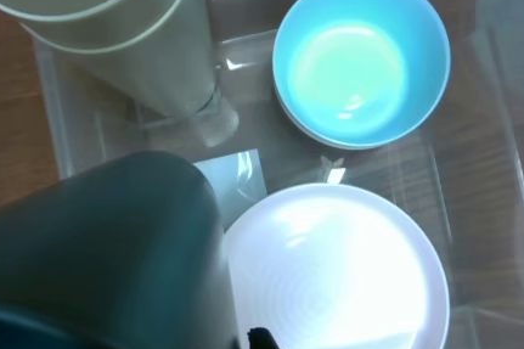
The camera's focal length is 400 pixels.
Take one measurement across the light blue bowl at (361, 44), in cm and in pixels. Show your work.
Real size ~ 12.1 cm
Opposite edges: (274, 66), (449, 66)
Apparent size = 449 - 274 = 175 px
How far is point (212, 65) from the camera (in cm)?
29.5
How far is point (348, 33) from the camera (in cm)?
31.1
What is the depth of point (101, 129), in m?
0.260
